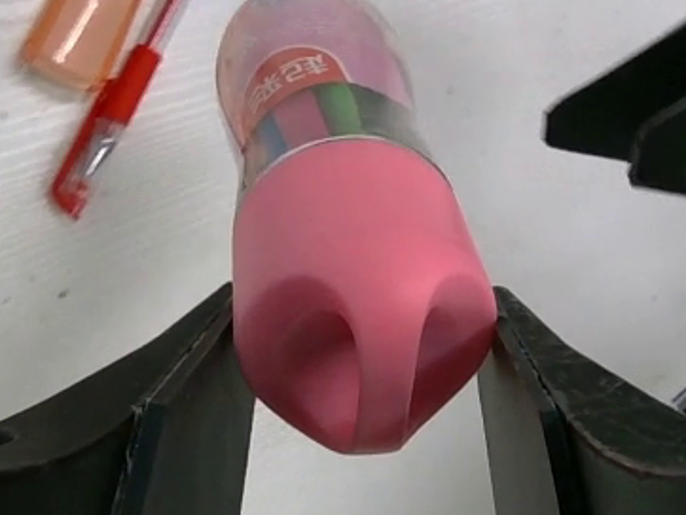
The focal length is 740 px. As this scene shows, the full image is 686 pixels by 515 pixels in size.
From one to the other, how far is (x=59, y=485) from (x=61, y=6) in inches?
8.54

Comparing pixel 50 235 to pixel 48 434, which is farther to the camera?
pixel 50 235

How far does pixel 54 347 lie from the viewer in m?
0.263

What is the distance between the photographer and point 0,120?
247mm

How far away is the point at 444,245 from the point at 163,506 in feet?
0.169

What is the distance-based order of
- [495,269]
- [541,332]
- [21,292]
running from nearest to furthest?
[541,332] → [21,292] → [495,269]

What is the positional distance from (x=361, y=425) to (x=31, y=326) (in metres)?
0.184

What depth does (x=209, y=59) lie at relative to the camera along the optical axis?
0.934 feet

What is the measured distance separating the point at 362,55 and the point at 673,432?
108 mm

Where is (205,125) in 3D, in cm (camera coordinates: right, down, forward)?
(-5.2, -5.1, 28.6)

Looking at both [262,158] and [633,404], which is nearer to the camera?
[633,404]

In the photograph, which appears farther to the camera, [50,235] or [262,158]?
[50,235]

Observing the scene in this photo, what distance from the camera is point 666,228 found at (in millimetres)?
463

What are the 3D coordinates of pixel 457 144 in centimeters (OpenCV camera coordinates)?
(5.7, -5.6, 35.9)

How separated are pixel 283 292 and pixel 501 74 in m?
0.296

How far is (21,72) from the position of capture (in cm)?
24.9

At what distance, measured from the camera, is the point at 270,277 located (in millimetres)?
109

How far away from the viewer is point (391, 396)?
106 millimetres

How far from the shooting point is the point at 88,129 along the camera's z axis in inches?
10.17

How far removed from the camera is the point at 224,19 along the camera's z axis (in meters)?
0.287

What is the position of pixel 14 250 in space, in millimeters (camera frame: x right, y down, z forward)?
(-108, -3, 253)

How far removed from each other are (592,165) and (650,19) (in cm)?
10.9

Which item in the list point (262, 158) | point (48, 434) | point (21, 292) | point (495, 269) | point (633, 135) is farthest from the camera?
point (495, 269)
